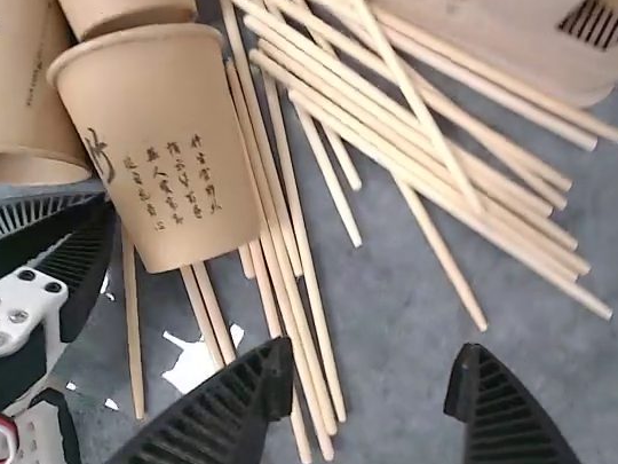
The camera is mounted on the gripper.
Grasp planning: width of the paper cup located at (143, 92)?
That'd be about 0.060 m.
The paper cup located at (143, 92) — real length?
Looks like 0.091 m.
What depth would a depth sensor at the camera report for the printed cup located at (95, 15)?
I'd estimate 0.210 m.
